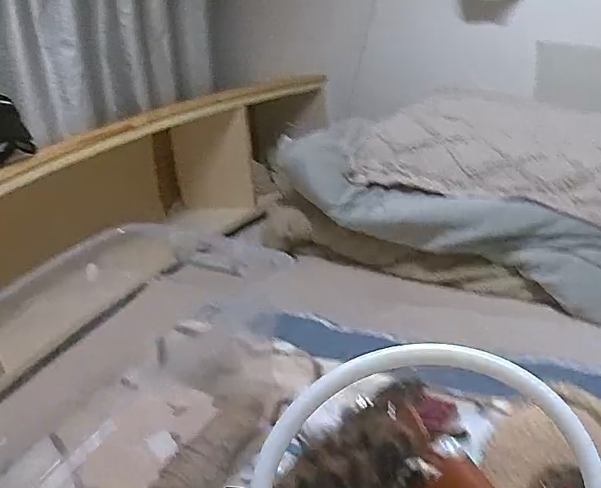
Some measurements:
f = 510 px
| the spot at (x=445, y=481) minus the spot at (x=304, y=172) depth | -0.57 m. |
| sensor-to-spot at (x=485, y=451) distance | 0.32 m. |
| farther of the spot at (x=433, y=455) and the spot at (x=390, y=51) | The spot at (x=390, y=51). |
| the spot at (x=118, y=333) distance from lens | 0.76 m. |
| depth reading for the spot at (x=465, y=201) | 0.76 m. |
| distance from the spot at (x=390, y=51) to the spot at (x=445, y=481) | 1.11 m. |
